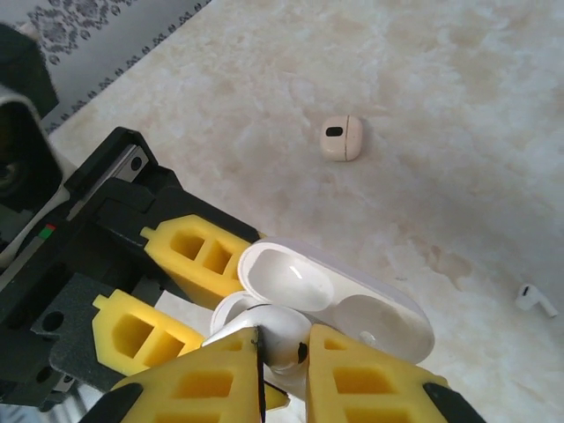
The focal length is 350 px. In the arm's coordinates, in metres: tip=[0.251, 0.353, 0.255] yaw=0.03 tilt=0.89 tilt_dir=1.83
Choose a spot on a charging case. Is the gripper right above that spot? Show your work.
Charging case: at (283, 270)
Where the gripper would land: (284, 346)
Error right in the picture ≈ 0.000 m
Error up in the picture ≈ 0.022 m
Picture right, in the arm's axes = (cos(yaw), sin(yaw)) = (cos(0.03), sin(0.03)) = (1.000, 0.030)
Picture up, in the arm's axes = (-sin(yaw), cos(yaw)) = (-0.030, 1.000)
Move = error right × picture right + error up × picture up = 0.000 × (1.000, 0.030) + 0.022 × (-0.030, 1.000) = (-0.001, 0.022) m
New position = tip + move = (0.251, 0.353) + (-0.001, 0.022) = (0.250, 0.375) m
Distance to move = √((-0.001)² + 0.022²) = 0.022 m
Lined up (within 0.02 m)? 0.022 ≥ 0.02, so no
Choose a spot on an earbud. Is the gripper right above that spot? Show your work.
Earbud: at (530, 294)
Where the gripper would land: (284, 346)
Error right in the picture ≈ 0.146 m
Error up in the picture ≈ 0.048 m
Picture right, in the arm's axes = (cos(yaw), sin(yaw)) = (cos(0.03), sin(0.03)) = (1.000, 0.030)
Picture up, in the arm's axes = (-sin(yaw), cos(yaw)) = (-0.030, 1.000)
Move = error right × picture right + error up × picture up = 0.146 × (1.000, 0.030) + 0.048 × (-0.030, 1.000) = (0.145, 0.052) m
New position = tip + move = (0.251, 0.353) + (0.145, 0.052) = (0.396, 0.405) m
Distance to move = √(0.145² + 0.052²) = 0.154 m
Lined up (within 0.02 m)? 0.154 ≥ 0.02, so no
